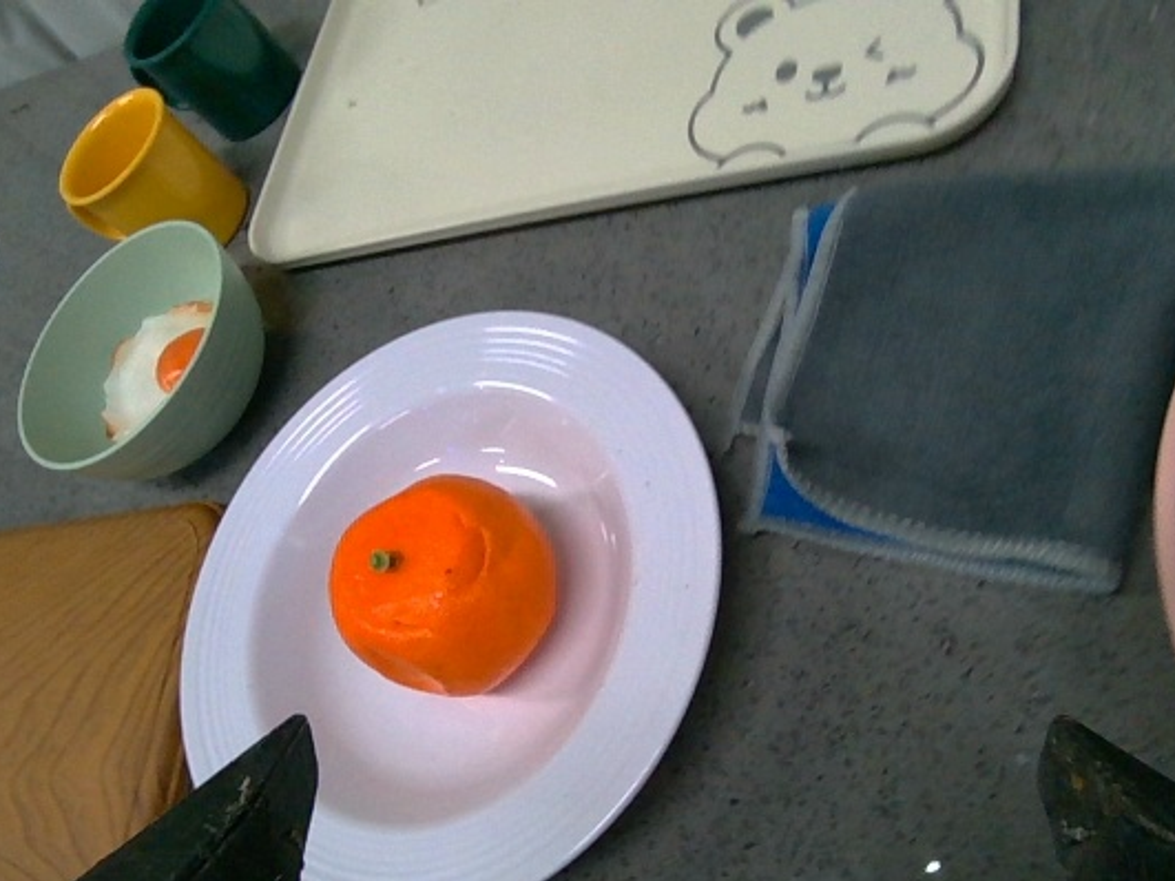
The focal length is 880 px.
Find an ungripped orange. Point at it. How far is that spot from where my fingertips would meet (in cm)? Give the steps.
Where the fingertips would meet: pixel (658, 740), depth ≈ 10.0 cm
Ungripped orange: pixel (443, 598), depth ≈ 27.0 cm
Ahead = object depth - fingertip depth = 27.0 - 10.0 = 17.0 cm
Right of the fingertips ≈ -5.2 cm
Down from the fingertips ≈ -0.5 cm
Total distance = √(ahead² + right² + down²) = √(17.0² + (-5.2)² + (-0.5)²) = 17.8 cm
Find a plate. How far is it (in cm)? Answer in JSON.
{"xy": [459, 802], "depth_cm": 28.0}
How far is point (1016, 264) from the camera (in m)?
0.27
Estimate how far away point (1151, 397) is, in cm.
24.1
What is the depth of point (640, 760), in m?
0.25
